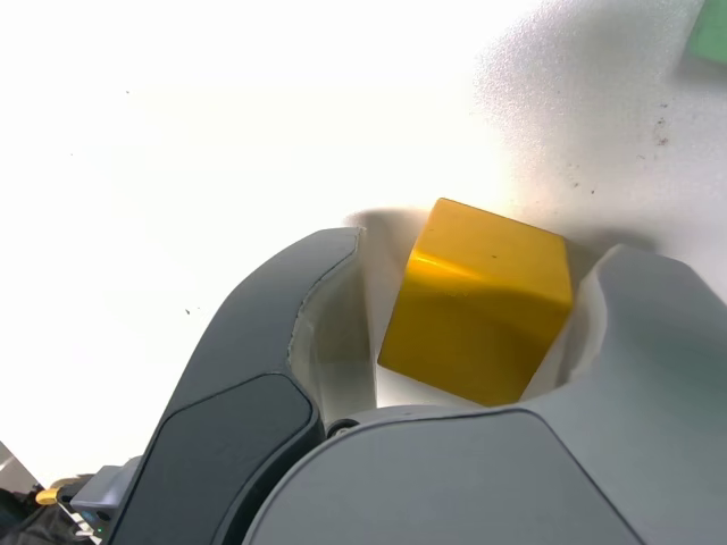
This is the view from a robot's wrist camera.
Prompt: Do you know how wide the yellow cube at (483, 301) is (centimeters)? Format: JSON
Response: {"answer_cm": 3.9}

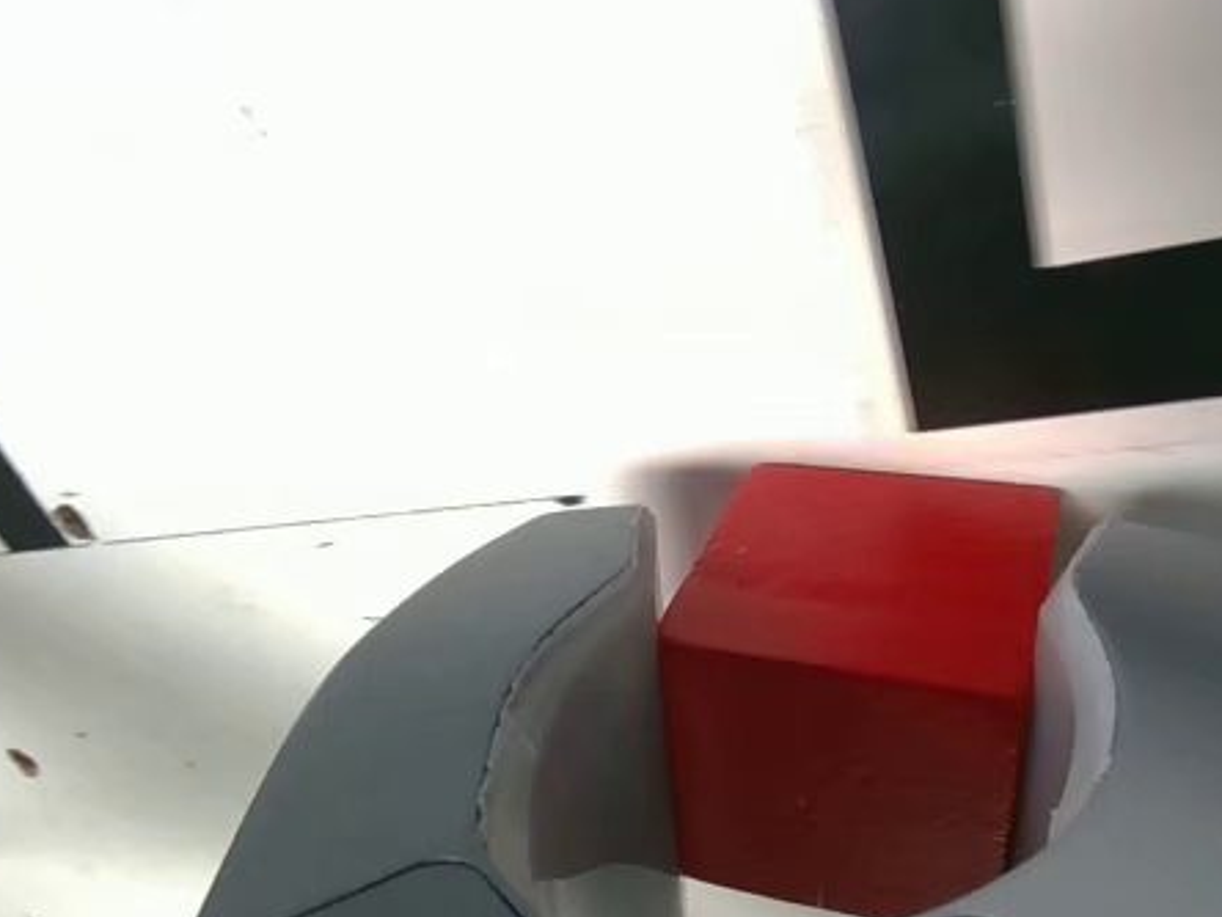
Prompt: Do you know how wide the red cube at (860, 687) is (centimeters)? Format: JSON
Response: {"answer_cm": 3.9}

